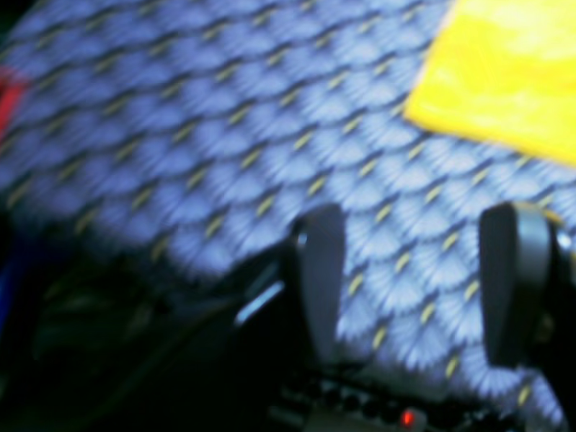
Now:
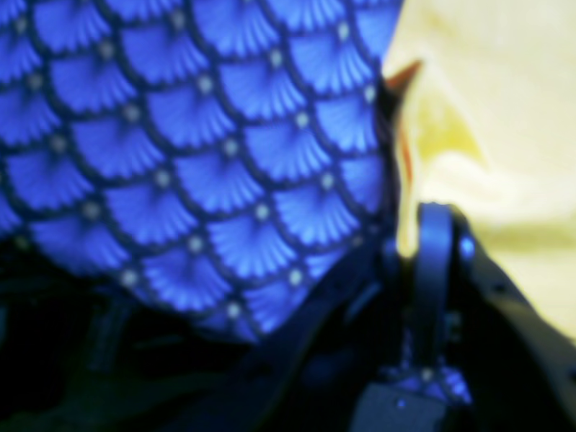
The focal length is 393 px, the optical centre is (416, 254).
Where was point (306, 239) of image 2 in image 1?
[363, 257]
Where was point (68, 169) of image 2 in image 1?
[196, 199]
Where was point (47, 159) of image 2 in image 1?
[182, 191]
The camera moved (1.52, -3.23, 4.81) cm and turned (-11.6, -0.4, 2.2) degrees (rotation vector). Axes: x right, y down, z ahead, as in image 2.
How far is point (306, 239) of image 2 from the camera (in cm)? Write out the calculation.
Match in image 1: (363, 257)
Lens distortion: small
Without the rotation = (363, 257) rotated by (11.6, 0.4, -2.2) degrees = (363, 179)
Parallax in y = 179 - 239 = -60 px
Pixels from centre = 179 - 254 = -75 px
Depth = (focal length × move down - pixels from centre × move ahead) / parallax = (393 × (-3.23) - (-75) × 4.81) / (-60) = (-1269.39 - (-360.75)) / (-60) = -908.64 / (-60) = 15.1 cm
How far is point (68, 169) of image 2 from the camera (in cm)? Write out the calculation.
Match in image 1: (196, 199)
Lens distortion: small
Without the rotation = (196, 199) rotated by (11.6, 0.4, -2.2) degrees = (185, 124)
Parallax in x = 185 - 68 = 117 px
Pixels from centre = 185 - 416 = -231 px
Depth = (focal length × move right - pixels from centre × move ahead) / parallax = (393 × 1.52 - (-231) × 4.81) / 117 = (597.36 - (-1111.11)) / 117 = 1708.47 / 117 = 14.6 cm
